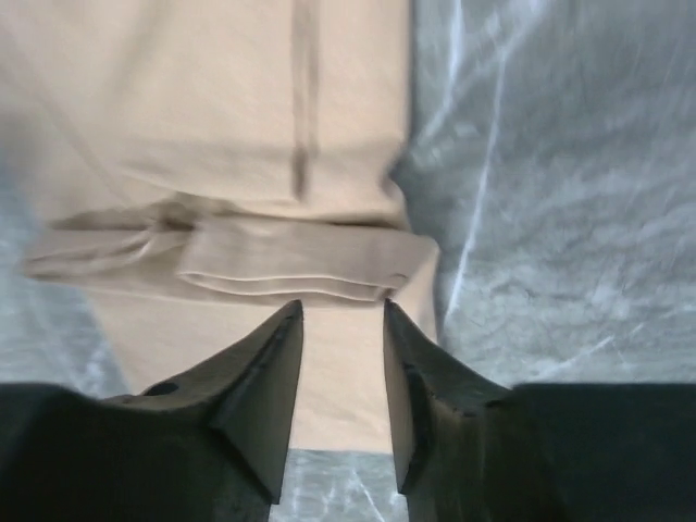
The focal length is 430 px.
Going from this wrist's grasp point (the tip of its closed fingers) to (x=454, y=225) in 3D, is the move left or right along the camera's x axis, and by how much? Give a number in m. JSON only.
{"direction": "right", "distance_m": 0.053}

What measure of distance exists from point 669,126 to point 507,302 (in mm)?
105

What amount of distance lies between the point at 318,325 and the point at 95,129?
0.162 m

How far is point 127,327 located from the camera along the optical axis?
11.97 inches

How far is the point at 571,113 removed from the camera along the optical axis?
0.172 metres

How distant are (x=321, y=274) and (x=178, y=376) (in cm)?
11.3

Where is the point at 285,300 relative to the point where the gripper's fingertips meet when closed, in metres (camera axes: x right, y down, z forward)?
(-0.029, 0.002, 0.058)

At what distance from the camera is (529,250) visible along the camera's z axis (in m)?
0.206

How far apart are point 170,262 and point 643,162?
0.234 metres

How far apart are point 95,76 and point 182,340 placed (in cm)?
17.2

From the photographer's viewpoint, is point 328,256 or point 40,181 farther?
point 40,181

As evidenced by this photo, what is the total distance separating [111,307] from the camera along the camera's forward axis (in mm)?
295

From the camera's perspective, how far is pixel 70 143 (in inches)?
9.19

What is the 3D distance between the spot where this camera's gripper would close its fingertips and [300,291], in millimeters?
53

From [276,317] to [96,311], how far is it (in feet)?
0.788

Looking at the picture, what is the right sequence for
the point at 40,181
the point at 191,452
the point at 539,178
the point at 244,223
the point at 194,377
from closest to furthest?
the point at 191,452, the point at 194,377, the point at 539,178, the point at 244,223, the point at 40,181

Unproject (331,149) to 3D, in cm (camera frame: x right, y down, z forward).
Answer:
(-1.2, -5.1, 20.0)

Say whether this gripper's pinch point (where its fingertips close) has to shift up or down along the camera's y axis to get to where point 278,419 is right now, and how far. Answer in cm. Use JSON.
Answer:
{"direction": "down", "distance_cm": 2.3}

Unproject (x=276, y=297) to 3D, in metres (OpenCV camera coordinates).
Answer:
(-0.039, 0.019, 0.207)

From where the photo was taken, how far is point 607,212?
0.189 meters

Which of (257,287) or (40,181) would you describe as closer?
(257,287)

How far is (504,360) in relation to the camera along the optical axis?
0.244 meters

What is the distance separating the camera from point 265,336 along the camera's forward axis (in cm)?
10.8

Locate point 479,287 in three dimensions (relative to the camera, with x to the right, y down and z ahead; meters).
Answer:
(0.064, 0.015, 0.223)

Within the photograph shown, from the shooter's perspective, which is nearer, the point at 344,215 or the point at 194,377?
the point at 194,377

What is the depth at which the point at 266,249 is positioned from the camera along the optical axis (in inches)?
8.07

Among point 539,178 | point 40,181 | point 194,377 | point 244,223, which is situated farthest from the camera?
point 40,181
